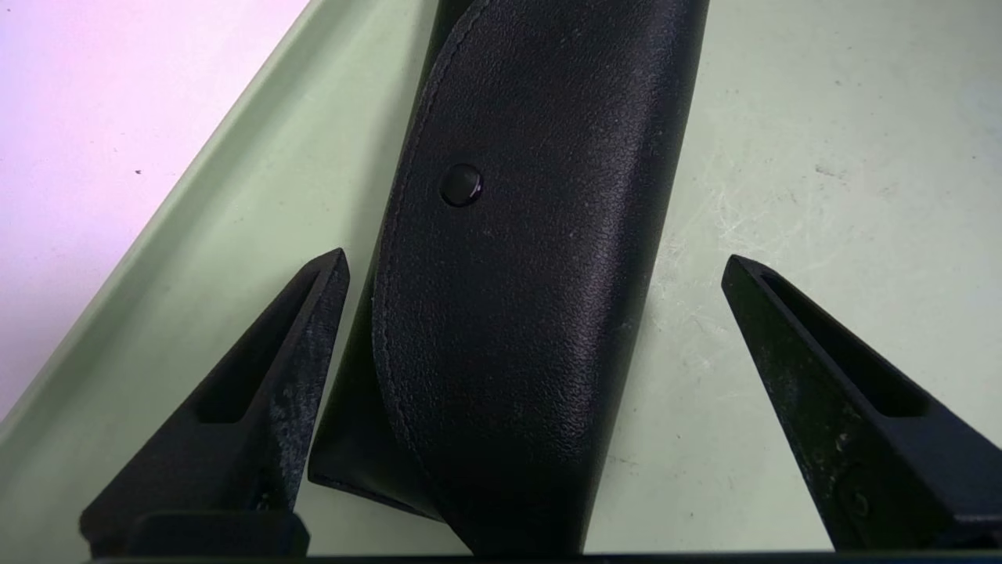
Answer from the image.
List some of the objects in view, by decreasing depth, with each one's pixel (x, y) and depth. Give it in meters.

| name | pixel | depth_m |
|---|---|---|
| pale green tray | [851, 150] | 0.162 |
| black leather case | [483, 370] | 0.111 |

